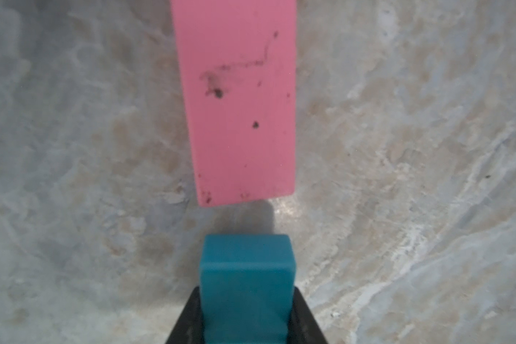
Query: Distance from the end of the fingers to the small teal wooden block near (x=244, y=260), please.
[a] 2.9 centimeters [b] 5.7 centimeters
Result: [a] 2.9 centimeters
